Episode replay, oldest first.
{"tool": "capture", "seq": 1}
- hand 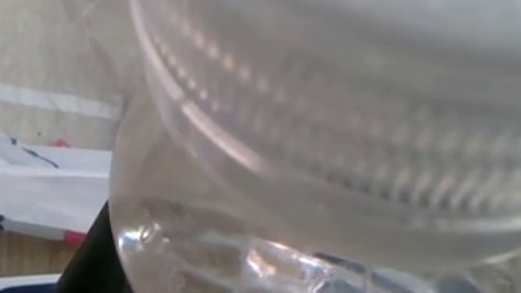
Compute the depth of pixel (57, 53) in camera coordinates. 0.281 m
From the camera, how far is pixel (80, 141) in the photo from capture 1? 0.273 m
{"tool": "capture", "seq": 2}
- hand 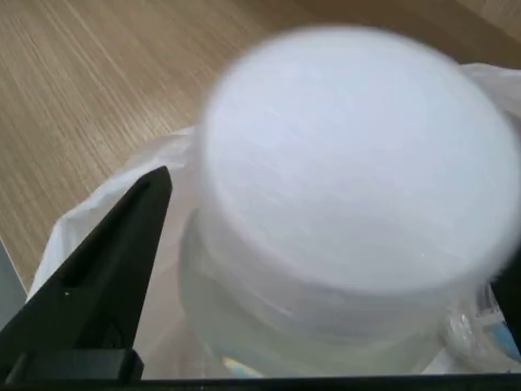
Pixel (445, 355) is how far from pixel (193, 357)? 0.153 m
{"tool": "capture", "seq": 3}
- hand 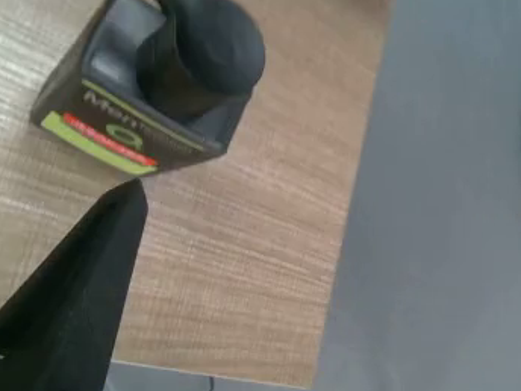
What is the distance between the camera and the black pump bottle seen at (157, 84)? 0.181 m
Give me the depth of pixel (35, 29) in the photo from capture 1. 0.277 m
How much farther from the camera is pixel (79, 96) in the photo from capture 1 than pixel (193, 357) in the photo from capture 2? 0.073 m
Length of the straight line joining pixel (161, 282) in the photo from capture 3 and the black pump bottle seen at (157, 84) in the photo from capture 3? 0.147 m
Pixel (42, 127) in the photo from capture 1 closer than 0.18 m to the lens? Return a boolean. false
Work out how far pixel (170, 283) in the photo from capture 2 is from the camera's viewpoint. 0.218 m
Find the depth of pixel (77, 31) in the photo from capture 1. 0.293 m
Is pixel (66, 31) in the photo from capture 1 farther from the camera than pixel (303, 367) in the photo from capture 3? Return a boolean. false
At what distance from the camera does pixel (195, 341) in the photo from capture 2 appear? 0.212 m
